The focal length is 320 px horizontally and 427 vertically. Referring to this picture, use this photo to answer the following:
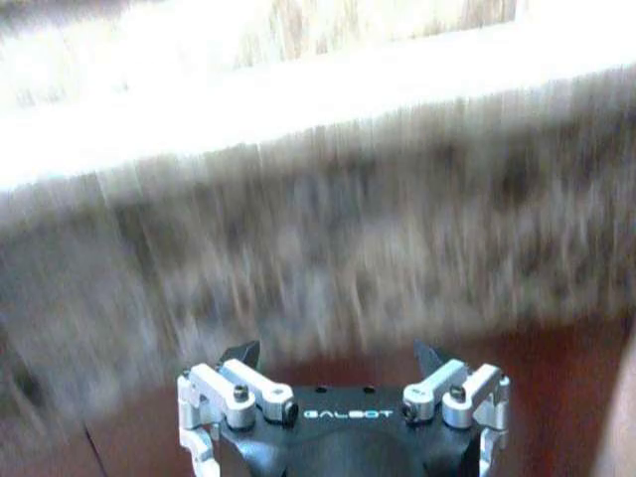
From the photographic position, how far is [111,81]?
1.998 feet

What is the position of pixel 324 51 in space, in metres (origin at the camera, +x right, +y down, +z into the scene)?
(0.007, -0.269, 0.597)

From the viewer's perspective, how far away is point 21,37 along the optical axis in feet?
1.929

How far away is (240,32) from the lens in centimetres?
58.7

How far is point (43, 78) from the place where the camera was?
1.990ft

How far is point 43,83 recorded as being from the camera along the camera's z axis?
61.0cm

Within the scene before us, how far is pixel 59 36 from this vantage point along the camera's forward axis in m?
0.588

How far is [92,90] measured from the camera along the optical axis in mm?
614

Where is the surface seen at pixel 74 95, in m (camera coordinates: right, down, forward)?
(-0.474, -0.215, 0.615)

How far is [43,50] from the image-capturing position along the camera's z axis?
594mm

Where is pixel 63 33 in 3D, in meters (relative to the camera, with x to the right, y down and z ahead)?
(-0.471, -0.290, 0.587)

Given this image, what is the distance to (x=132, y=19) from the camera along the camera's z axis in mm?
580
